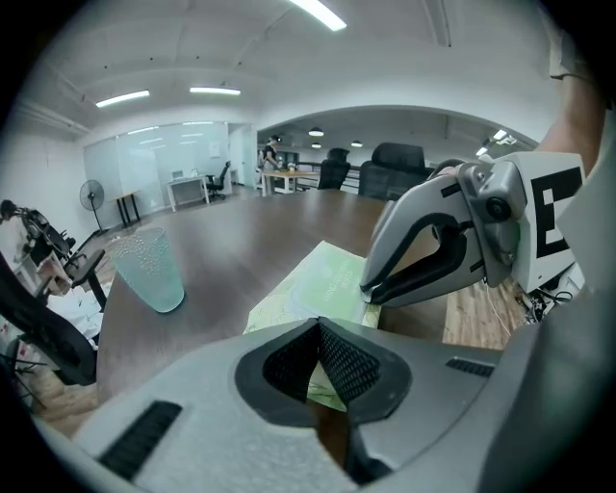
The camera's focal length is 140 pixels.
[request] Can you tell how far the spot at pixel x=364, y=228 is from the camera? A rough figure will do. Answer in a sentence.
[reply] The distance from the camera to the spot at pixel x=364, y=228 is 439 mm.
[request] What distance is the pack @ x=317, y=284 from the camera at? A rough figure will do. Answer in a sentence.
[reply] The distance from the camera to the pack @ x=317, y=284 is 145 mm.
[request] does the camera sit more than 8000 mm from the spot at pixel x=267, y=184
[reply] No.
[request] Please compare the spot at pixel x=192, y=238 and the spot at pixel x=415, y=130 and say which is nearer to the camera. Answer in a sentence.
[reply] When the spot at pixel x=192, y=238 and the spot at pixel x=415, y=130 are compared by distance to the camera, the closer is the spot at pixel x=192, y=238.
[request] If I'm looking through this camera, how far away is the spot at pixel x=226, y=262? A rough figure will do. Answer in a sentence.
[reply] The z-distance from the camera to the spot at pixel x=226, y=262 is 248 mm.
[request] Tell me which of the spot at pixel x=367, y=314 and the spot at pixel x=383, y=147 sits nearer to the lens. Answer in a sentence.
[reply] Between the spot at pixel x=367, y=314 and the spot at pixel x=383, y=147, the one that comes first in depth is the spot at pixel x=367, y=314.
